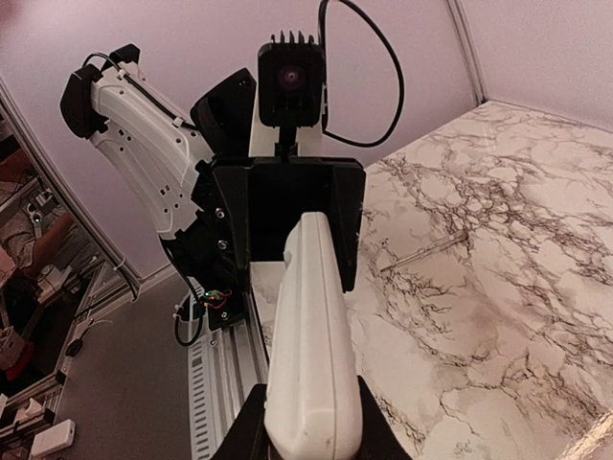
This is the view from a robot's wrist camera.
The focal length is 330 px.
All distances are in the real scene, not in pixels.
Calculate the distance from pixel (339,319) to pixel (382,87). -> roughly 74.2 cm
Calculate the distance from pixel (93,291) to pixel (438,30). -> roughly 122.6 cm
Calculate the distance from pixel (311,111) to pixel (231,380). -> roughly 35.6 cm
Need depth of pixel (438,30) from the camera. -> roughly 68.0 cm
How far away from the viewer does pixel (382,87) sit? -> roughly 71.0 cm
ok so pixel (93,291) and pixel (311,111), which one is further away from the camera in this shot -> pixel (93,291)
I'm trying to tell which is farther from the camera, pixel (339,319) or pixel (231,380). -> pixel (231,380)
